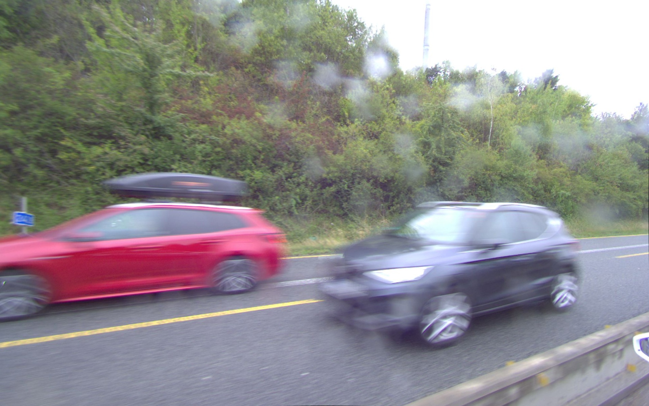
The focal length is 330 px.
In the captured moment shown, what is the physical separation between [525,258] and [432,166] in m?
13.3

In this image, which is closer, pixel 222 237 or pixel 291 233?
pixel 222 237

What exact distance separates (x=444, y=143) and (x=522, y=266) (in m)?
13.5

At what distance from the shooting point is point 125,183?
1050 cm

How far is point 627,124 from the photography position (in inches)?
1632

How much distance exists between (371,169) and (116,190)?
10.1 m

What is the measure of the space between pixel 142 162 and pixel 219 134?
313cm

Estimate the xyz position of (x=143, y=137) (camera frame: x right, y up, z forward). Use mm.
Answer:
(-5808, 2060, 10533)

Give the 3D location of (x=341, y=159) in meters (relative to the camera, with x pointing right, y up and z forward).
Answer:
(0.65, 1.90, 14.44)

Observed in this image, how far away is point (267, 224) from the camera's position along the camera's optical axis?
226 inches

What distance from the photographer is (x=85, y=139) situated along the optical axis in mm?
10759

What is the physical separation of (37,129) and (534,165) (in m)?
27.0

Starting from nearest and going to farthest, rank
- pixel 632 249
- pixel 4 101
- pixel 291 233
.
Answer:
pixel 291 233, pixel 4 101, pixel 632 249

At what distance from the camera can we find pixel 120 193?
10581mm

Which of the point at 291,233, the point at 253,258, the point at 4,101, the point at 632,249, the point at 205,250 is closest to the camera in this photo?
the point at 205,250

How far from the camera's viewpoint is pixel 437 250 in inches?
191

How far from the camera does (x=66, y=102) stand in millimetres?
10352

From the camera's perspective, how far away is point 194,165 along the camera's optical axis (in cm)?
1143

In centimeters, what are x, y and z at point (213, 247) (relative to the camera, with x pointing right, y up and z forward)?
(-175, -63, 512)

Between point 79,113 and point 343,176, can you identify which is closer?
point 79,113

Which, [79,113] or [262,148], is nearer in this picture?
[79,113]

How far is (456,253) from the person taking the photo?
183 inches

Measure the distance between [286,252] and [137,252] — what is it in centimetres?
224
